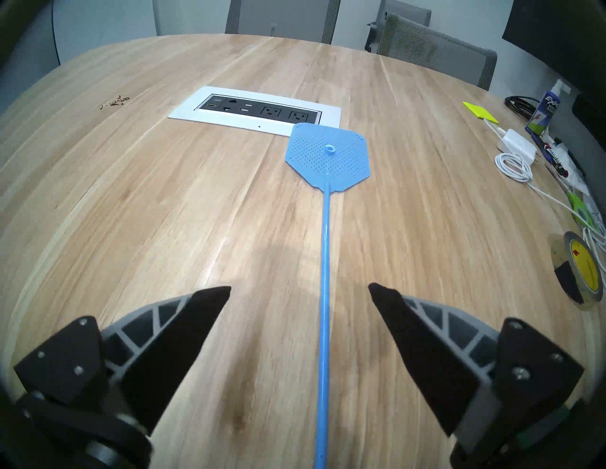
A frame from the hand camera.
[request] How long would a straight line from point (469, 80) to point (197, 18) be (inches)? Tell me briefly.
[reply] The distance separating point (469, 80) and point (197, 18) is roughly 104.0 in.
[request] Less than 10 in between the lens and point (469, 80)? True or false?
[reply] False.
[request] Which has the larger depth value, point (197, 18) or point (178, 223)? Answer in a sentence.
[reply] Of point (197, 18) and point (178, 223), the one farther from the camera is point (197, 18).
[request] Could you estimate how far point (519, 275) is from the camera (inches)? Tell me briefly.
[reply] The image puts point (519, 275) at a depth of 8.3 in.
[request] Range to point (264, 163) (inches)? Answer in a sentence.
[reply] The estimated depth of point (264, 163) from the camera is 10.5 in.
